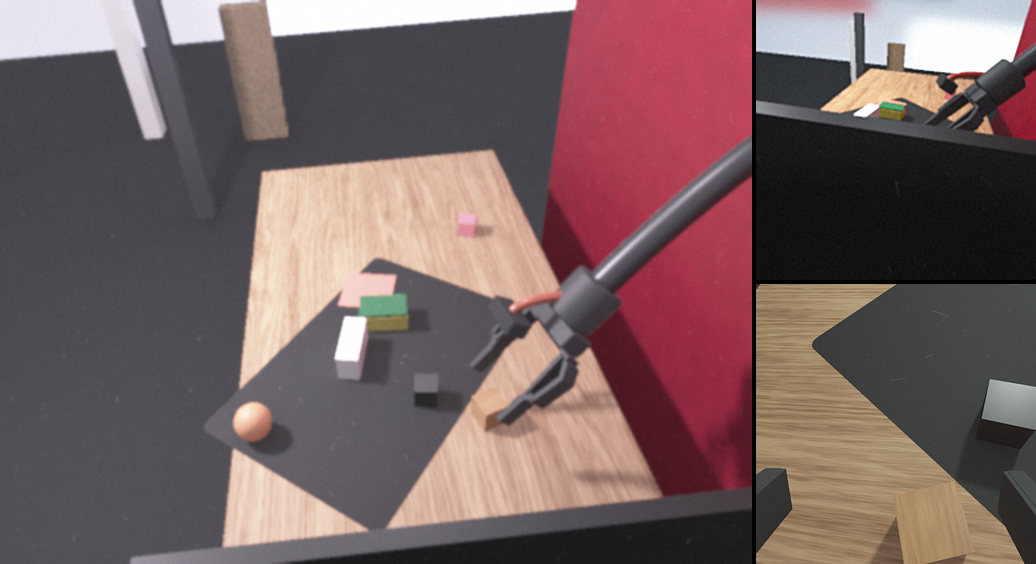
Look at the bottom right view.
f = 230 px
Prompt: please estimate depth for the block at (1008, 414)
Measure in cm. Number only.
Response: 16.3

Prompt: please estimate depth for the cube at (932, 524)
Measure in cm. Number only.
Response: 13.6

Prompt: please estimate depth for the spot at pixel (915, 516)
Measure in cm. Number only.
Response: 14.0

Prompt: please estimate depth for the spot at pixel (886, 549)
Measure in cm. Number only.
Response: 17.1

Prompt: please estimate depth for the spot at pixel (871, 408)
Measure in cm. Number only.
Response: 23.2

